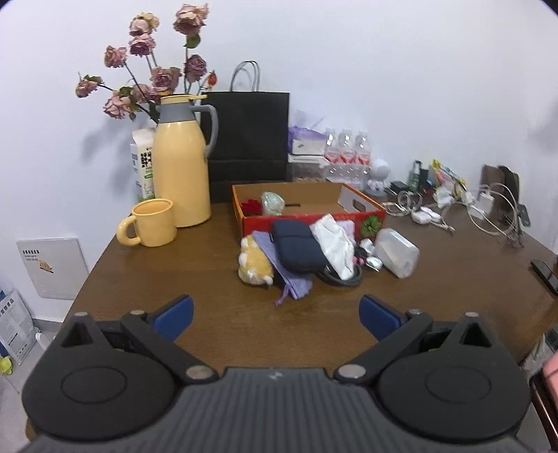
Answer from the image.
what depth is pixel column 346, row 253 at
Use cm. 46cm
Please tell me whether pixel column 317, row 107 or pixel column 286, row 289 is farther from the camera. pixel column 317, row 107
how far away is pixel column 467, row 302 from the camera in this shot
Use cm. 37cm
Tell me the distance from the viewpoint to pixel column 263, row 321. Use cm. 35cm
